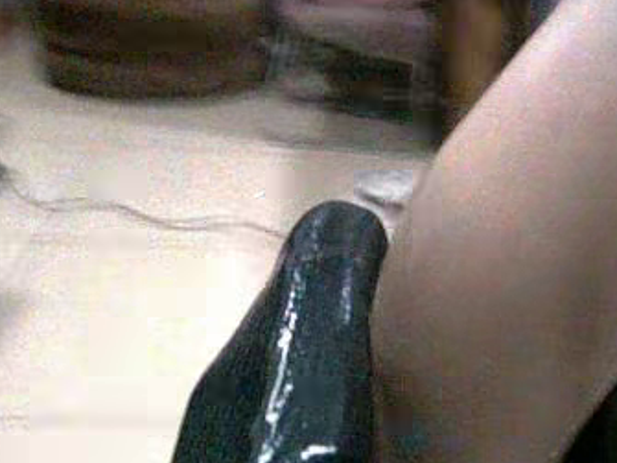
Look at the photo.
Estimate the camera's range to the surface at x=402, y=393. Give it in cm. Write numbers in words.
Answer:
Seven centimetres.
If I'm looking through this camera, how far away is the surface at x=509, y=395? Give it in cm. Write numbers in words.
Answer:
Six centimetres.
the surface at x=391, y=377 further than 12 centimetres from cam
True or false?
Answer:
False.
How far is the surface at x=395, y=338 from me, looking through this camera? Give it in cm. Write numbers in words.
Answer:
Seven centimetres.
